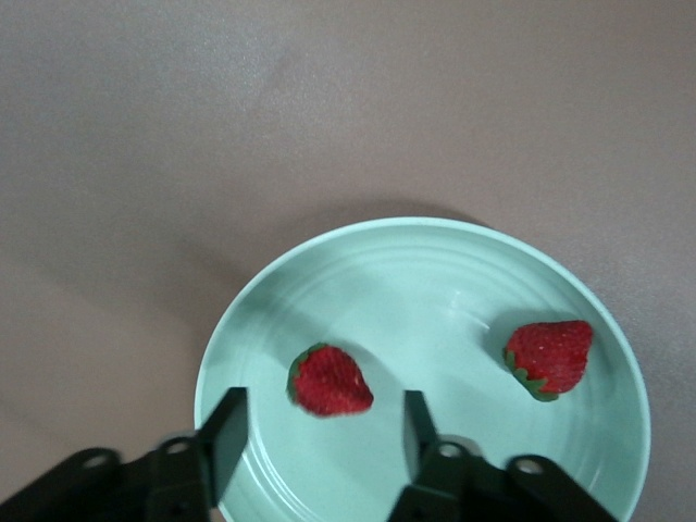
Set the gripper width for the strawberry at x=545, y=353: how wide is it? Looks like 0.032 metres.
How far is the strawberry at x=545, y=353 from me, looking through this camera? Depth: 0.173 metres.
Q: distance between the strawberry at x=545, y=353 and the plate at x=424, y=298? I'd say 0.056 metres.
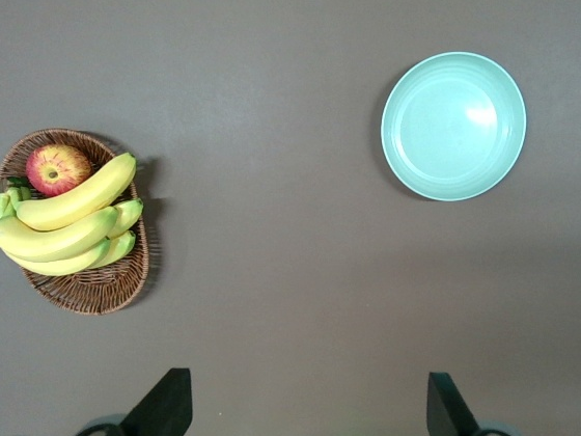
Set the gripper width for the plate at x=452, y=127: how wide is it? Looks like 0.198 metres.
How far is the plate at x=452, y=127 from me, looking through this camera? Depth: 0.570 metres.
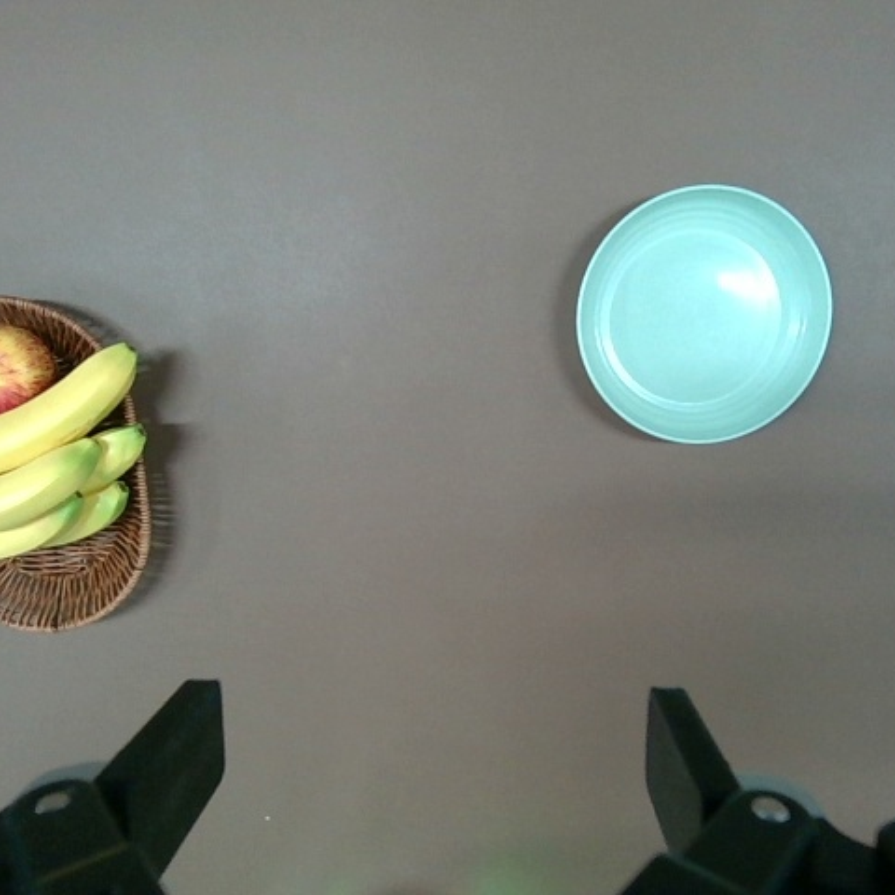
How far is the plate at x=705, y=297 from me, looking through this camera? Depth: 0.578 metres.
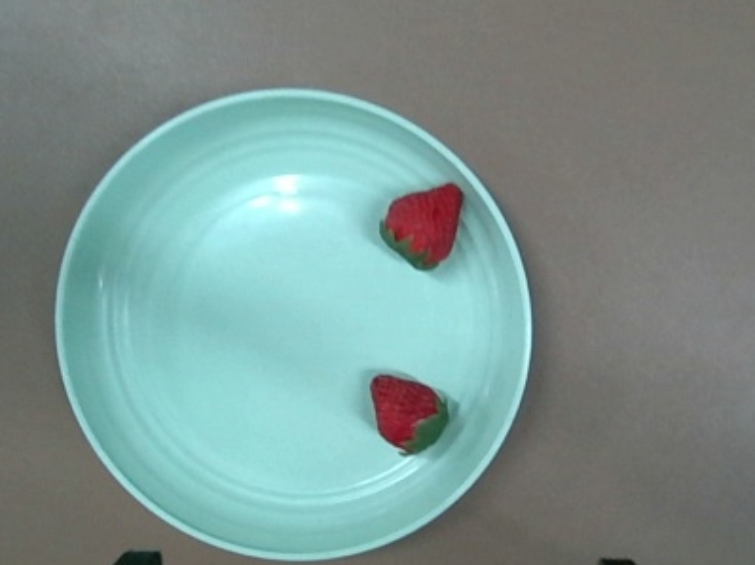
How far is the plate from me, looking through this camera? Depth: 0.327 metres.
